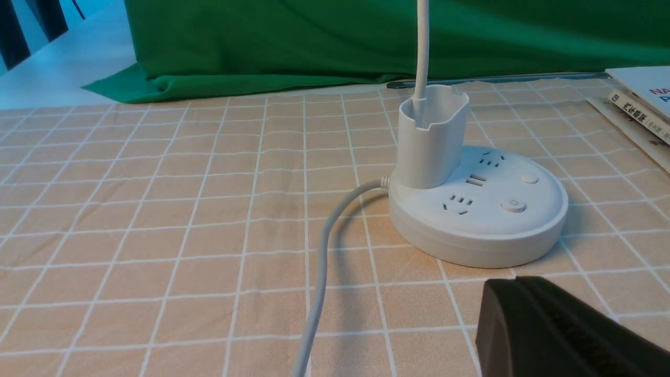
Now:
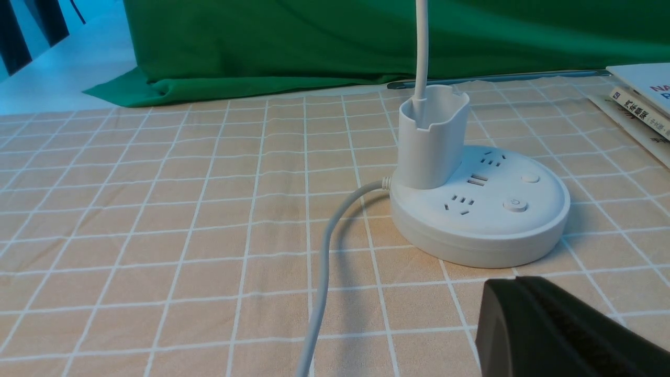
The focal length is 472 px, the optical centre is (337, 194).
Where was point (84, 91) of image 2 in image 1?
[82, 86]
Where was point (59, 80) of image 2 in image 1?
[58, 75]
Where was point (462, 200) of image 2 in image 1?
[461, 200]
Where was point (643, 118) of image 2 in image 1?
[641, 121]
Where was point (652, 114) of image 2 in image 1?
[651, 117]
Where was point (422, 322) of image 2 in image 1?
[419, 321]
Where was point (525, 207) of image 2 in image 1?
[524, 208]
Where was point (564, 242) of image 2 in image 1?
[561, 243]
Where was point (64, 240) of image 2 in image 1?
[61, 235]
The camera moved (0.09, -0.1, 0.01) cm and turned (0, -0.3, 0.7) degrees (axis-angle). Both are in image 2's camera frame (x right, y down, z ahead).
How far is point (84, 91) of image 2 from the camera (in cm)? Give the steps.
In image 1: (82, 86)
Lens distortion: small
With the camera's turn undone = (82, 86) rotated by (0, 0.3, -0.7) degrees = (84, 89)
Shift in y = 89 - 91 = -2 px, too small to triangulate
Depth by eye ~ 62.5 cm
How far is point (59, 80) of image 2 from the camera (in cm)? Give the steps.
In image 1: (58, 75)
Lens distortion: small
With the camera's turn undone = (58, 75) rotated by (0, 0.3, -0.7) degrees = (60, 79)
Shift in x = 60 - 59 = 1 px, too small to triangulate
Depth by eye ~ 66.1 cm
